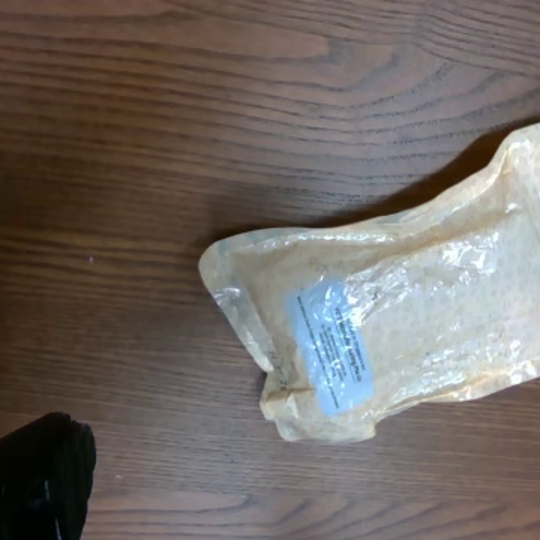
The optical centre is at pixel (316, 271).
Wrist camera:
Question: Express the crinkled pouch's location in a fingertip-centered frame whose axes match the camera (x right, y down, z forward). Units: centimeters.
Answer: (6.5, -1.7, 17.2)

